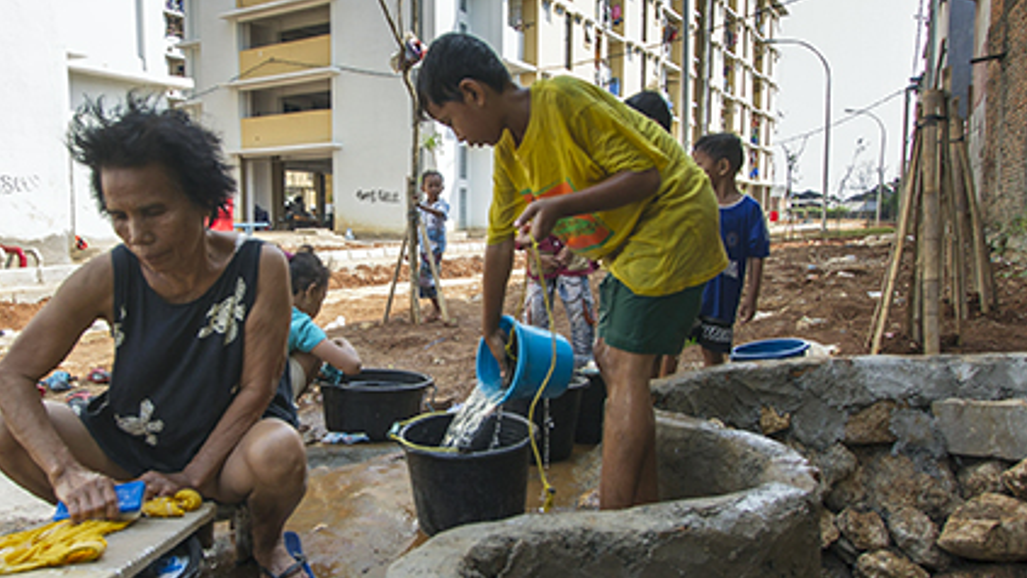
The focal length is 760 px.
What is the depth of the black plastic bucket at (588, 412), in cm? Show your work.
Edges: (595, 369), (587, 445)
Real span ≈ 40.1 cm
Span in the image = sqrt((595 - 587)^2 + (445 - 369)^2) = 76 px
Distance from the camera = focal length * real span / span in the image = 760 * 40.1 / 76 = 401.0 cm
